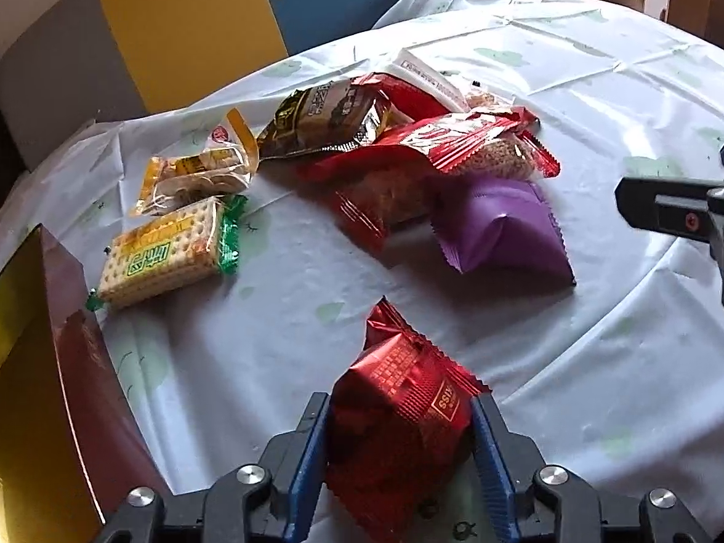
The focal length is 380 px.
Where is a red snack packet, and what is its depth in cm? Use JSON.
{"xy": [401, 405], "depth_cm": 9.6}
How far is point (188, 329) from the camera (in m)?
0.167
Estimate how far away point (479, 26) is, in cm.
36.9
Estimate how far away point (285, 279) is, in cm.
17.3
